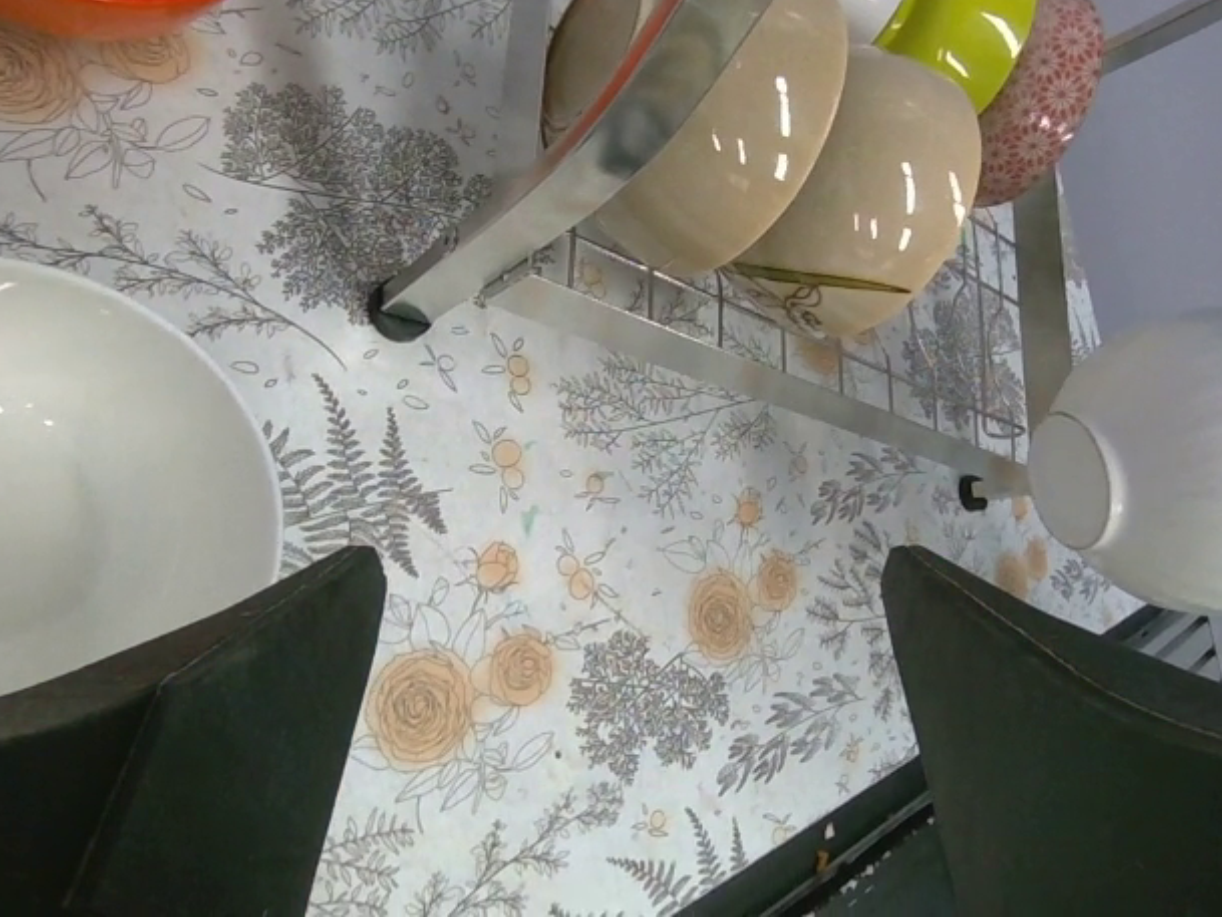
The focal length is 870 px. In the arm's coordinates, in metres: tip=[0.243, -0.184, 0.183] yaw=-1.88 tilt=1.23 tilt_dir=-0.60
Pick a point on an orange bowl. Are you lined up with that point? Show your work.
Orange bowl: pixel (59, 5)
Where the gripper would land if it went straight down: (304, 606)
Error right in the picture: about -0.094 m
Error up in the picture: about 0.143 m
Picture right, in the arm's axes = (cos(yaw), sin(yaw)) = (cos(-1.88), sin(-1.88)) = (-0.304, -0.953)
Picture up, in the arm's axes = (-sin(yaw), cos(yaw)) = (0.953, -0.304)
Move = error right * picture right + error up * picture up = -0.094 * (-0.304, -0.953) + 0.143 * (0.953, -0.304) = (0.165, 0.046) m
New position = tip + move = (0.243, -0.184) + (0.165, 0.046) = (0.408, -0.138) m
Distance to move = sqrt(0.165^2 + 0.046^2) = 0.171 m
Lined up (within 0.02 m)? 0.171 >= 0.02, so no
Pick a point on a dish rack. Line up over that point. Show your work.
Dish rack: pixel (944, 404)
Where the gripper would land if it went straight down: (304, 606)
Error right in the picture: about 0.380 m
Error up in the picture: about 0.141 m
Picture right, in the arm's axes = (cos(yaw), sin(yaw)) = (cos(-1.88), sin(-1.88)) = (-0.304, -0.953)
Picture up, in the arm's axes = (-sin(yaw), cos(yaw)) = (0.953, -0.304)
Move = error right * picture right + error up * picture up = 0.380 * (-0.304, -0.953) + 0.141 * (0.953, -0.304) = (0.019, -0.405) m
New position = tip + move = (0.243, -0.184) + (0.019, -0.405) = (0.262, -0.589) m
Distance to move = sqrt(0.019^2 + (-0.405)^2) = 0.405 m
Lined up to begin with (within 0.02 m)? 0.405 >= 0.02, so no
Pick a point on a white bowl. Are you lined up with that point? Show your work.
White bowl: pixel (1192, 440)
Where the gripper would land if it went straight down: (304, 606)
Error right in the picture: about 0.223 m
Error up in the picture: about 0.053 m
Picture right, in the arm's axes = (cos(yaw), sin(yaw)) = (cos(-1.88), sin(-1.88)) = (-0.304, -0.953)
Picture up, in the arm's axes = (-sin(yaw), cos(yaw)) = (0.953, -0.304)
Move = error right * picture right + error up * picture up = 0.223 * (-0.304, -0.953) + 0.053 * (0.953, -0.304) = (-0.017, -0.229) m
New position = tip + move = (0.243, -0.184) + (-0.017, -0.229) = (0.226, -0.413) m
Distance to move = sqrt((-0.017)^2 + (-0.229)^2) = 0.230 m
Lined up (within 0.02 m)? 0.230 >= 0.02, so no
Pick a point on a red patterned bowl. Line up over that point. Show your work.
Red patterned bowl: pixel (1038, 109)
Where the gripper would land if it went straight down: (304, 606)
Error right in the picture: about 0.285 m
Error up in the picture: about 0.245 m
Picture right, in the arm's axes = (cos(yaw), sin(yaw)) = (cos(-1.88), sin(-1.88)) = (-0.304, -0.953)
Picture up, in the arm's axes = (-sin(yaw), cos(yaw)) = (0.953, -0.304)
Move = error right * picture right + error up * picture up = 0.285 * (-0.304, -0.953) + 0.245 * (0.953, -0.304) = (0.147, -0.346) m
New position = tip + move = (0.243, -0.184) + (0.147, -0.346) = (0.390, -0.530) m
Distance to move = sqrt(0.147^2 + (-0.346)^2) = 0.376 m
Lined up to begin with (within 0.02 m)? 0.376 >= 0.02, so no
